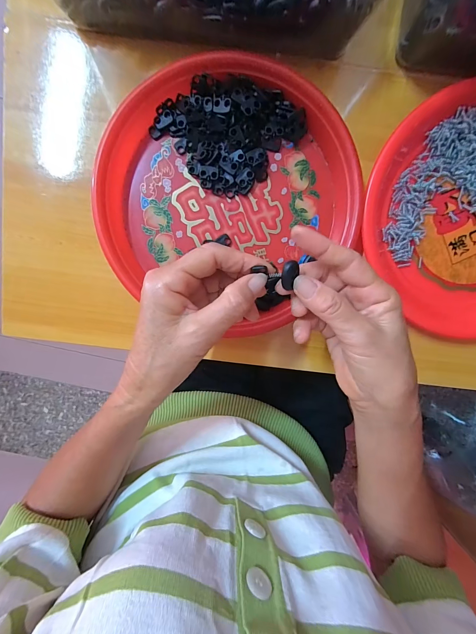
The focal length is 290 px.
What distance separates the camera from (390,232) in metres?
0.29

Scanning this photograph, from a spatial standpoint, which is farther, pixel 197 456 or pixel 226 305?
pixel 197 456

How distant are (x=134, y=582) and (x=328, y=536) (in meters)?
0.15

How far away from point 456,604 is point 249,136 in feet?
1.43

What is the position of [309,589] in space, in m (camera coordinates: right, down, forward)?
(0.048, 0.182, 0.193)

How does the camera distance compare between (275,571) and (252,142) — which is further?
(252,142)

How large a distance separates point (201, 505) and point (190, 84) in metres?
0.36

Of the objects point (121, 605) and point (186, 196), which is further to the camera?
point (186, 196)

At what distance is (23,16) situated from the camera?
0.867ft

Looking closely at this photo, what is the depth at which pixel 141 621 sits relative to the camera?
0.480ft

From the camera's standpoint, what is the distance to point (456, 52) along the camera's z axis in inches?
9.44

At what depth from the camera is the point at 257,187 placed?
28.3cm

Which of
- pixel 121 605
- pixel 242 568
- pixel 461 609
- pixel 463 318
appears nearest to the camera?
pixel 121 605

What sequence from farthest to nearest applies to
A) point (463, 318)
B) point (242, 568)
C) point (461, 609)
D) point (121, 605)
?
1. point (463, 318)
2. point (461, 609)
3. point (242, 568)
4. point (121, 605)

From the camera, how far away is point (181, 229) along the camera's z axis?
28.8 centimetres

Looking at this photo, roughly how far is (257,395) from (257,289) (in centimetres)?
25.2

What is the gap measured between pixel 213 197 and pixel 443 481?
2.563ft

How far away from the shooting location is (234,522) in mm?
223

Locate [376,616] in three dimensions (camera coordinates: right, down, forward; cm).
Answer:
(8.7, 18.9, 18.1)

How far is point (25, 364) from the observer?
2.832ft

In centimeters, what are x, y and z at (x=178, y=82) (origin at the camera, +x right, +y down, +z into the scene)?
(-5.3, -20.8, 25.5)

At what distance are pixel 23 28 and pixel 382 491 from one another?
54.0cm

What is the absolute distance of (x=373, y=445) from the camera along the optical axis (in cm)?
24.5
